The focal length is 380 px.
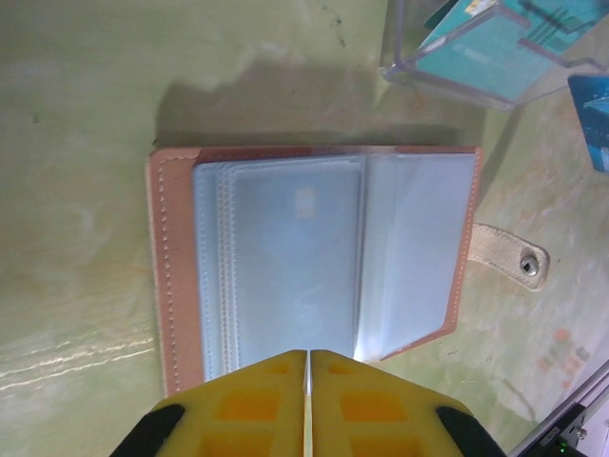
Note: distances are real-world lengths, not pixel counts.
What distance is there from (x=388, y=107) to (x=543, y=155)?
0.535 ft

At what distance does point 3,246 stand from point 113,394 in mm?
57

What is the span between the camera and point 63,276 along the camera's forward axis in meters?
0.103

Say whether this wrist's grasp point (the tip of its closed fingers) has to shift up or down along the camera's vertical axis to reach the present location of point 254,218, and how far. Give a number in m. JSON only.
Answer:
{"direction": "up", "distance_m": 0.033}

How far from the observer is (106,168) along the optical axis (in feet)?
0.338

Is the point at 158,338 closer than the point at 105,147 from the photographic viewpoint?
No

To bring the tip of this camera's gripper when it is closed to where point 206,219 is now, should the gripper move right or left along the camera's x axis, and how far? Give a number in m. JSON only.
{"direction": "left", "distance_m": 0.032}

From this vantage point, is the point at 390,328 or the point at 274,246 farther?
the point at 390,328

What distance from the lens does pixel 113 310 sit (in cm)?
11.3

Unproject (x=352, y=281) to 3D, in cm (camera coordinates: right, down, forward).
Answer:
(1.9, 2.1, 15.2)

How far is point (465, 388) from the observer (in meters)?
0.272

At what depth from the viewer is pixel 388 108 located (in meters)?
0.160

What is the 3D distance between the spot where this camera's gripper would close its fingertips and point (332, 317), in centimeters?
5.6

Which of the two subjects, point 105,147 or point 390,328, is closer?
point 105,147

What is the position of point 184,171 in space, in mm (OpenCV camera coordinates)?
(-36, -17, 112)

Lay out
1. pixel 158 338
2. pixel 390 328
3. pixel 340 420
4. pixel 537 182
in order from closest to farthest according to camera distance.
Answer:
pixel 340 420 → pixel 158 338 → pixel 390 328 → pixel 537 182

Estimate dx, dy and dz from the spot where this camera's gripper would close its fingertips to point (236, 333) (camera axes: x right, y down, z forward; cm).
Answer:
(-2.4, 0.6, 3.3)

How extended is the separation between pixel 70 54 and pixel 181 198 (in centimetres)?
4.5

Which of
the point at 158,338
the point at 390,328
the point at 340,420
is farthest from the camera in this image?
the point at 390,328

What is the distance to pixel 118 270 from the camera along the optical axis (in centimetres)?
11.1

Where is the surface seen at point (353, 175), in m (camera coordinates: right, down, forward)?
(0.018, -0.020, 0.139)

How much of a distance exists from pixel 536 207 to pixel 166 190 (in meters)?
0.262

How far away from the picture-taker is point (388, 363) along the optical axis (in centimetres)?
20.5

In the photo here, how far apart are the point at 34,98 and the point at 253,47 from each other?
0.208 feet

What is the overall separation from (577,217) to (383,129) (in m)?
0.264

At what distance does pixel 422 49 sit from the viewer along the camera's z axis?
14.6 centimetres

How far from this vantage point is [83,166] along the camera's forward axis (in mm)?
100
